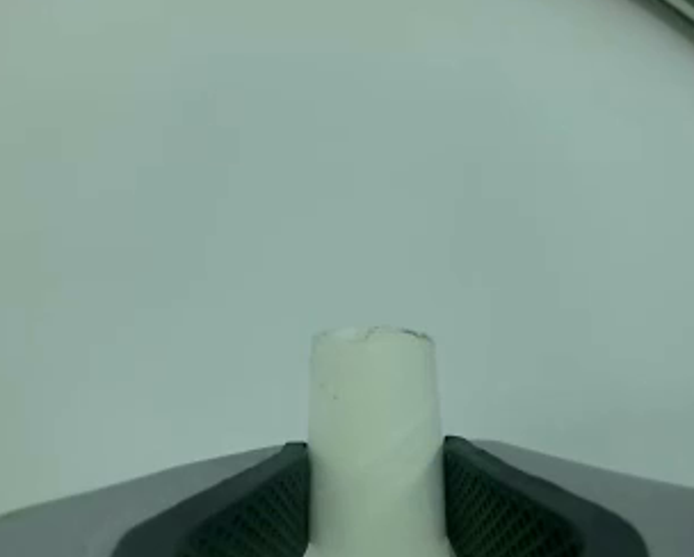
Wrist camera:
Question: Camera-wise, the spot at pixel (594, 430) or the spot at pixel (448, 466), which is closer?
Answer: the spot at pixel (448, 466)

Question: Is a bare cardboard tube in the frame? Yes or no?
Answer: yes

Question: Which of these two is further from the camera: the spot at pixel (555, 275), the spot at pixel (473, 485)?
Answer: The spot at pixel (555, 275), I'd say.

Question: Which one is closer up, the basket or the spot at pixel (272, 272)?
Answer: I can't see the basket here.

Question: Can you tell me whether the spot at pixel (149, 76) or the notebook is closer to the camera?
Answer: I can't tell, because I don't see any notebook.

